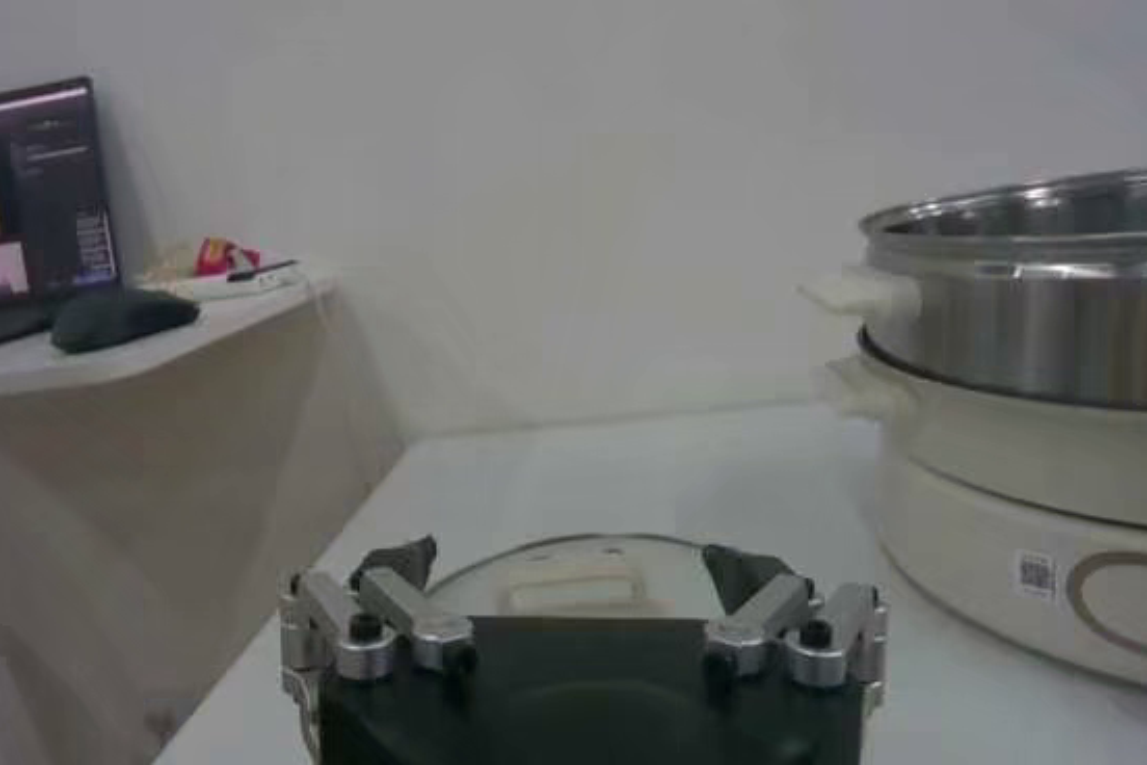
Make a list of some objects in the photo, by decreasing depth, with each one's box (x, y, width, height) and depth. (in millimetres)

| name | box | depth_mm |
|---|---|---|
| red snack packet | [195, 237, 67, 39] | 756 |
| white power strip | [141, 266, 164, 35] | 714 |
| black computer mouse | [52, 289, 147, 64] | 516 |

